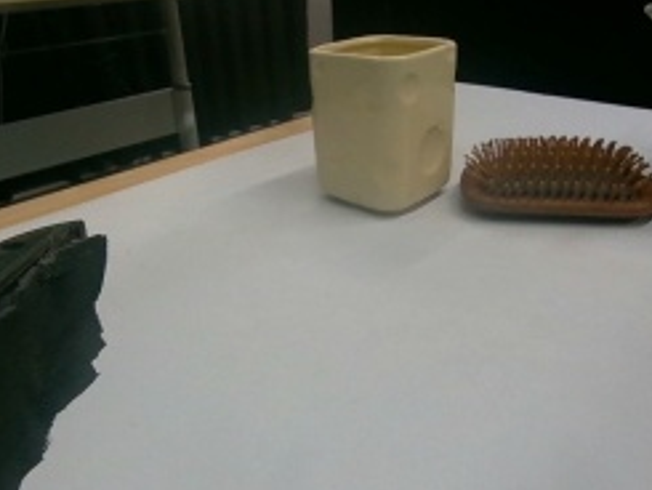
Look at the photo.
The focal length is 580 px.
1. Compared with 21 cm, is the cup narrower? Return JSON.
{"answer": true}
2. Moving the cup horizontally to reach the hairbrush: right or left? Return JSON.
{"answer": "right"}
